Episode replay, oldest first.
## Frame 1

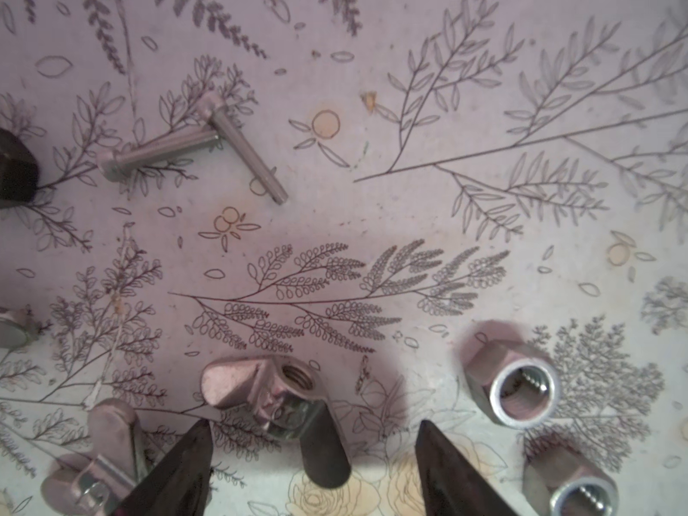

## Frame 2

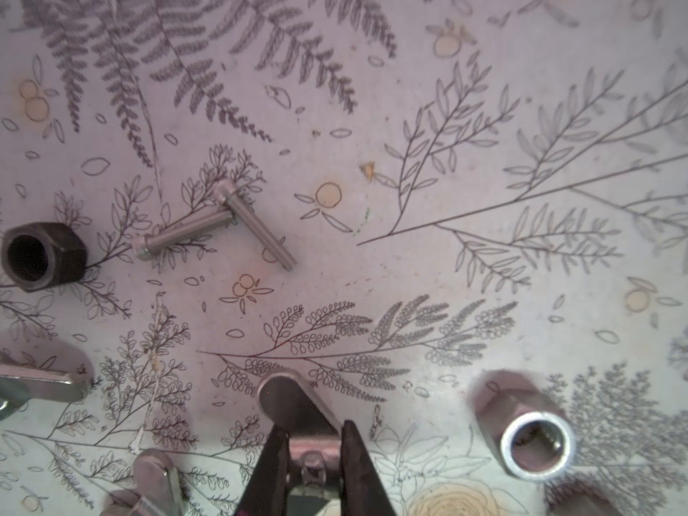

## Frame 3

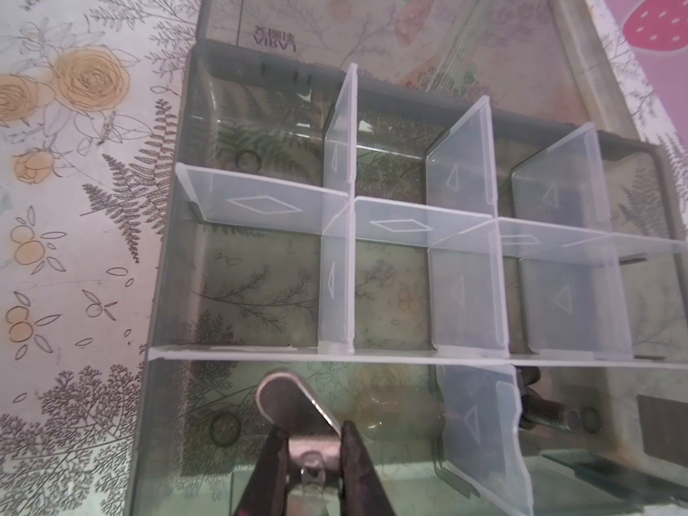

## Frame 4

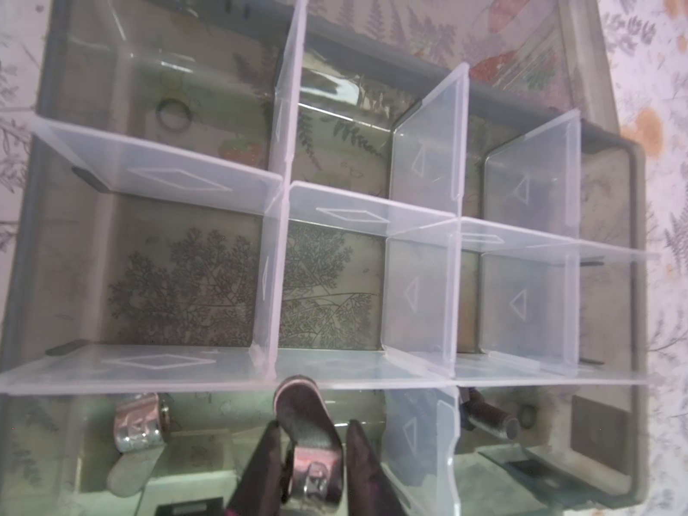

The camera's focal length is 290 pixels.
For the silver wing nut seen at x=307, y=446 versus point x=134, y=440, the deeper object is point x=134, y=440.
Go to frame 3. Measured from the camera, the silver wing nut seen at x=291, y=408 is 8.7 centimetres away.
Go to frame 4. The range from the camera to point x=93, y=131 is 7.6 centimetres.
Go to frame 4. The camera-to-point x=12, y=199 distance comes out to 11.0 centimetres.
